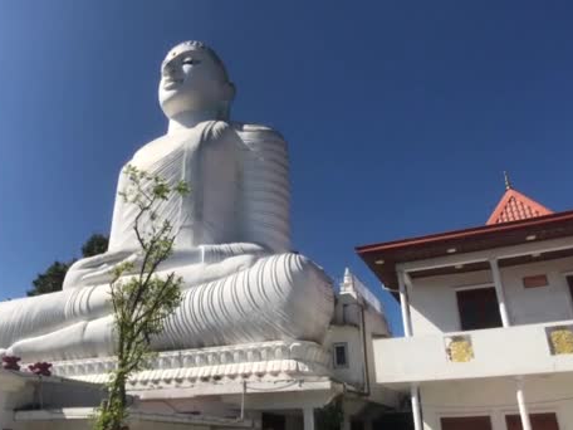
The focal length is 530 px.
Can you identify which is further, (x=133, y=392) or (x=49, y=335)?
(x=49, y=335)

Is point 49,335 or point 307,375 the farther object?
point 49,335

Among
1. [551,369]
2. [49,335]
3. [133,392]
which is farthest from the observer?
[49,335]

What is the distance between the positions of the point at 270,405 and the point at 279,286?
2573 millimetres

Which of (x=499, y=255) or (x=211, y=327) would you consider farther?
(x=211, y=327)

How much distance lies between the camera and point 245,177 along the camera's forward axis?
1701cm

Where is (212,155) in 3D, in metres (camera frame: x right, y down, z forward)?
(-2.30, -1.87, 16.62)

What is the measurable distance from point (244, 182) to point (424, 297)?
25.3 ft

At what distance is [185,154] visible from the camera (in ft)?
54.6

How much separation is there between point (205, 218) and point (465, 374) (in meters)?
8.92

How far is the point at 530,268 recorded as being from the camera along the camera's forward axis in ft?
34.4

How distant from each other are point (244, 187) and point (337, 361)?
6424 mm

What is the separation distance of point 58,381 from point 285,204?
9482mm

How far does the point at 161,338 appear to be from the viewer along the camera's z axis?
12951mm

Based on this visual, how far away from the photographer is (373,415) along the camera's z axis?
1443cm

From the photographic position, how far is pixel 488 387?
984 cm

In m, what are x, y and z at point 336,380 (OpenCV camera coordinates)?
(1.03, 3.45, 11.21)

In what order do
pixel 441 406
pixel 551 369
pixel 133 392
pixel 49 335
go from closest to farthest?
1. pixel 551 369
2. pixel 441 406
3. pixel 133 392
4. pixel 49 335

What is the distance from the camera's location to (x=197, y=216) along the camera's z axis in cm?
1557

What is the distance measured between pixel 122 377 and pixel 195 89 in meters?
14.9

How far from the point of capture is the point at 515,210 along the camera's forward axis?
1169cm

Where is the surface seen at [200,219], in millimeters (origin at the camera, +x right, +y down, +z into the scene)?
(-2530, 127, 15578)

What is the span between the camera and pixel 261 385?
10848mm
